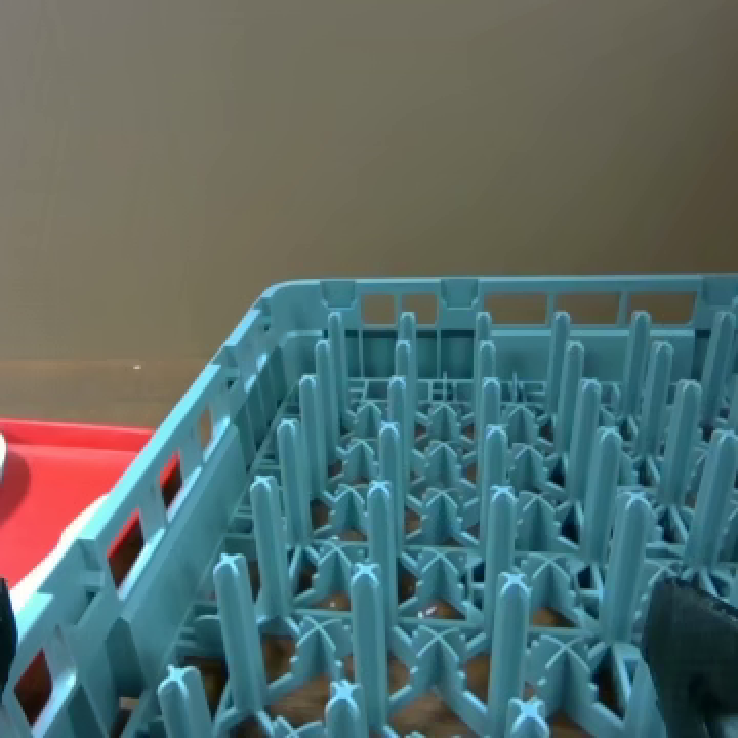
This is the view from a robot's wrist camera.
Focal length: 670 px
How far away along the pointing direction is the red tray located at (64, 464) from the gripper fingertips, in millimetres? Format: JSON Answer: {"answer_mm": 344}
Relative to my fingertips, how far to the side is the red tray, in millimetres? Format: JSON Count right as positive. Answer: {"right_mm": -199}
